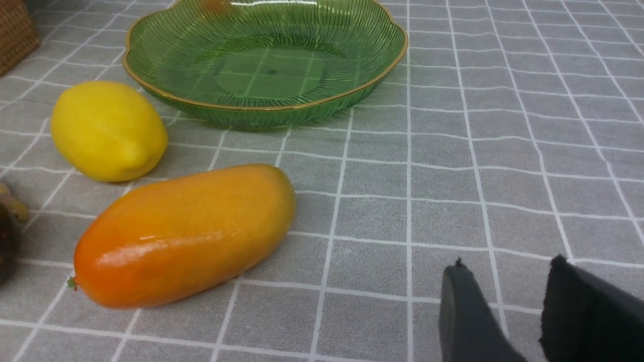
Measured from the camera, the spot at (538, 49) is 19 inches away.
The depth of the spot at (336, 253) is 11 inches.
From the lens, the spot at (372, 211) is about 12 inches away.
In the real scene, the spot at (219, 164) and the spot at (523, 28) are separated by 15 inches, point to point.
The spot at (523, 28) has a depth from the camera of 20 inches.
